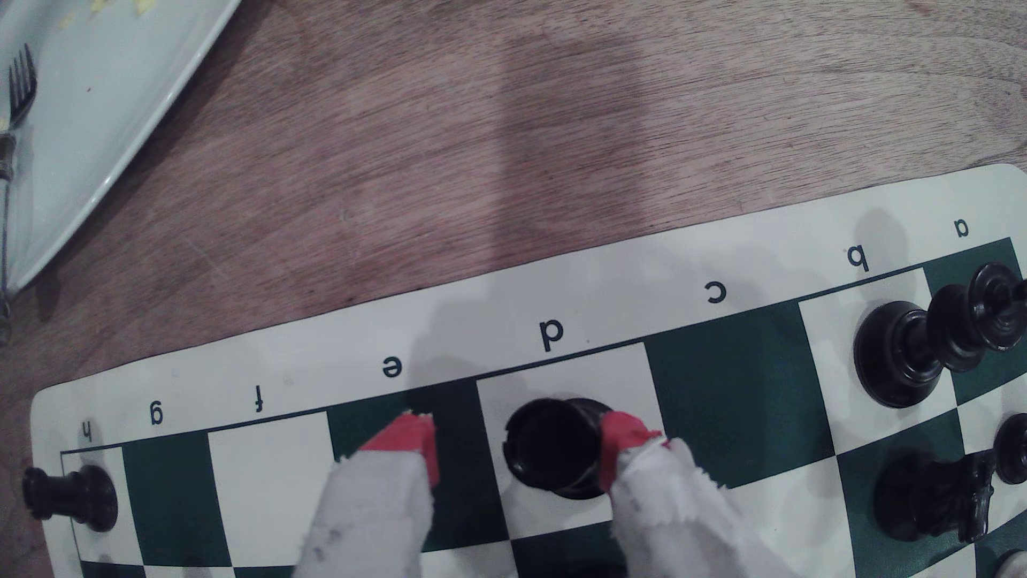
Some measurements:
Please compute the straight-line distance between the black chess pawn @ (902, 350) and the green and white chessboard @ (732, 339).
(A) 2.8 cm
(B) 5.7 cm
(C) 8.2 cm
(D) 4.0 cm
(D) 4.0 cm
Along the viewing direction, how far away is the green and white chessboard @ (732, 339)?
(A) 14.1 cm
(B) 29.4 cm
(A) 14.1 cm
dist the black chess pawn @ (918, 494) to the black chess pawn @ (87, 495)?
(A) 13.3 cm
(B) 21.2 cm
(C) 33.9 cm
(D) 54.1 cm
(B) 21.2 cm
